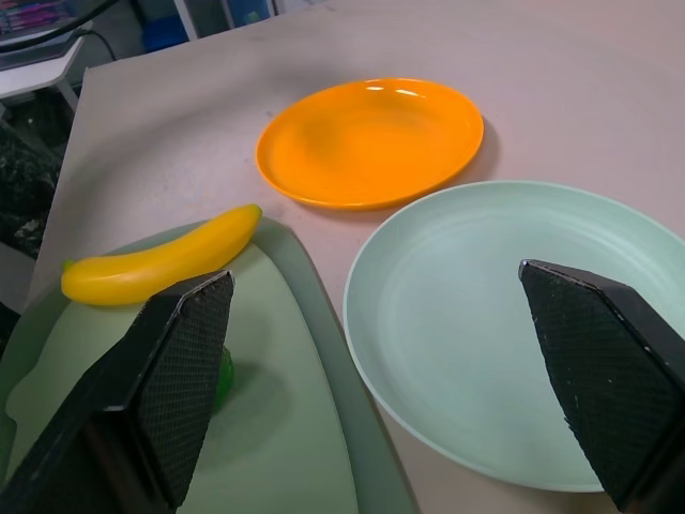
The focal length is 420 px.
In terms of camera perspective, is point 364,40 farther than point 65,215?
Yes

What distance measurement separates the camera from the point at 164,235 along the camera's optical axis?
34.3cm

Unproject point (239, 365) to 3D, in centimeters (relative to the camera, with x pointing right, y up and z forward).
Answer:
(-5.6, -6.2, 24.3)

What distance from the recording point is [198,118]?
19.21 inches

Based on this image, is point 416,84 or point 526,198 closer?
point 526,198

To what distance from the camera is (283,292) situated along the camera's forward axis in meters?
0.276

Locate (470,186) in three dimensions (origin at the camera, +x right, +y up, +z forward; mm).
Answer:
(91, 48, 287)

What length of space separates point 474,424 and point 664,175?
237 millimetres

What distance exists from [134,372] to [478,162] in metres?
0.327

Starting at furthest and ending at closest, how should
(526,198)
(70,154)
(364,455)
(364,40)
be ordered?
(364,40) → (70,154) → (526,198) → (364,455)

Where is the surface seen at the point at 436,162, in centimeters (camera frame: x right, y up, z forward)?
(8.1, 7.7, 34.4)

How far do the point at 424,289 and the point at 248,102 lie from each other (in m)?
0.343

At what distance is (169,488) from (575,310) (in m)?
0.077

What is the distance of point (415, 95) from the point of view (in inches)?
15.93

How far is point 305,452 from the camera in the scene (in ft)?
0.668

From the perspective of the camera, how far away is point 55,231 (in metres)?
0.387

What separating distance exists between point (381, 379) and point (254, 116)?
0.350 m

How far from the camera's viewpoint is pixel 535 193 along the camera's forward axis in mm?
280

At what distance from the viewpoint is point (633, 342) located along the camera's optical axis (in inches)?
2.54

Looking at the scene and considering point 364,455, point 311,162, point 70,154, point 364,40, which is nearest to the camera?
point 364,455

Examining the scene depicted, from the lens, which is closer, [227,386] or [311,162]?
[227,386]

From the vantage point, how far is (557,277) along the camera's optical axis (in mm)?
86

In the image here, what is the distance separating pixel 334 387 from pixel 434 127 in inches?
10.06
